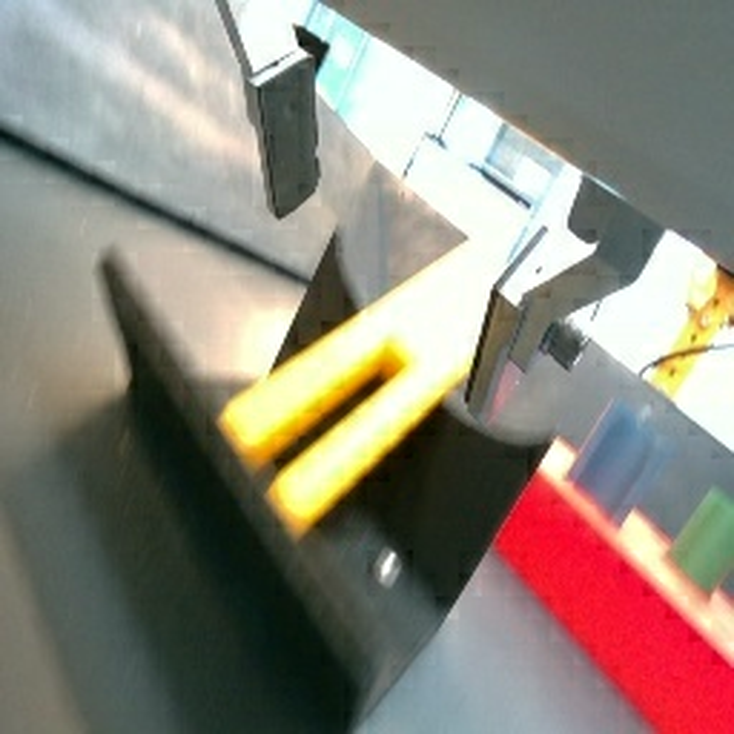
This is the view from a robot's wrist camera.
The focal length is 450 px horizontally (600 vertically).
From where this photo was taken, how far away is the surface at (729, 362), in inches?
78.9

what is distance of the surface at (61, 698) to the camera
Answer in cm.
8.6

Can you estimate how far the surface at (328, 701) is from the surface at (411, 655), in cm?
4.7

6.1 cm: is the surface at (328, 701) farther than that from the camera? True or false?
true

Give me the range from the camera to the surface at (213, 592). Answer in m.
0.125

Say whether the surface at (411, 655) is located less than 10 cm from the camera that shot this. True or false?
false

